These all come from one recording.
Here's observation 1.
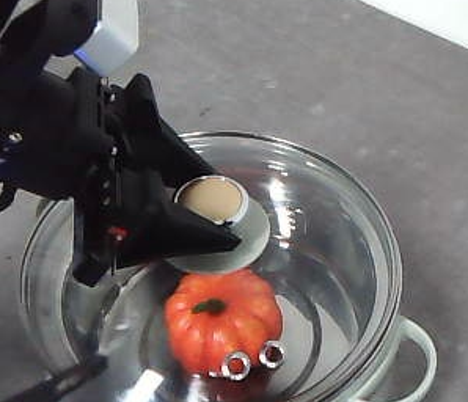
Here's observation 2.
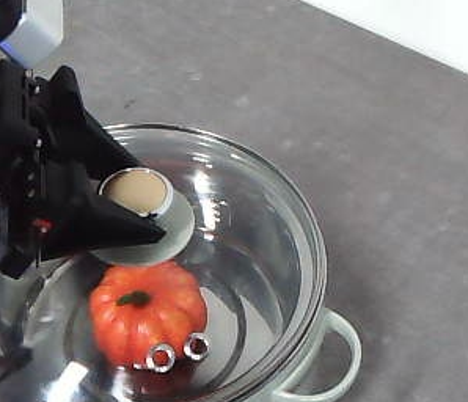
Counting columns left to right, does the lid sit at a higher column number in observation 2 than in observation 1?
no
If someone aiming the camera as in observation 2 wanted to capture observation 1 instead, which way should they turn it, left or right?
left
